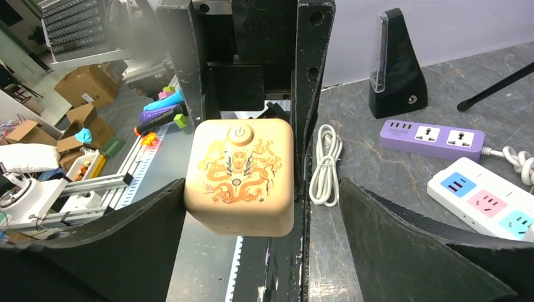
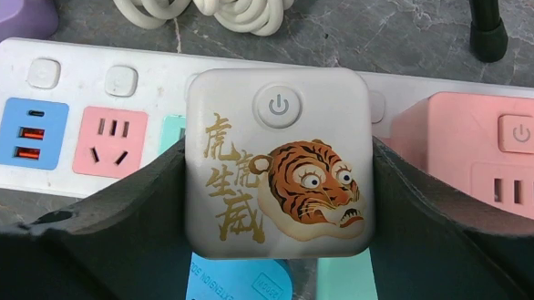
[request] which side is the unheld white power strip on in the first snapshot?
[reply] right
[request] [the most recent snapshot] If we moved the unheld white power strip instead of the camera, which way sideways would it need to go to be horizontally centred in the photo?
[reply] right
